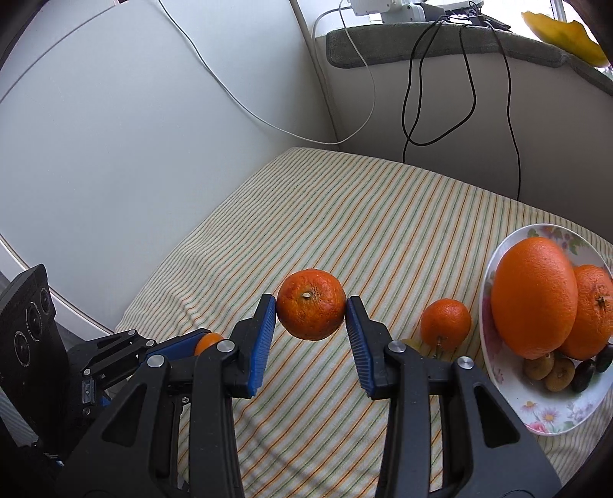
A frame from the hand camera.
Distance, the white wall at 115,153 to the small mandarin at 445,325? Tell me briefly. About 389 mm.
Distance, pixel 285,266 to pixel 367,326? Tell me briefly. About 155 mm.
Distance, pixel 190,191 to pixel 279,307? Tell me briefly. About 288 mm.
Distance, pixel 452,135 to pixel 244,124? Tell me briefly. About 351 mm.
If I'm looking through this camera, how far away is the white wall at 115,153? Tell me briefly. About 214 mm.
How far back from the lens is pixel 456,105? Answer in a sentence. It's about 265 mm away.
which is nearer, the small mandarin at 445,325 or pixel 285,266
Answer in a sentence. That's the small mandarin at 445,325.
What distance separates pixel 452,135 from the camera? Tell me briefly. 312 mm from the camera.
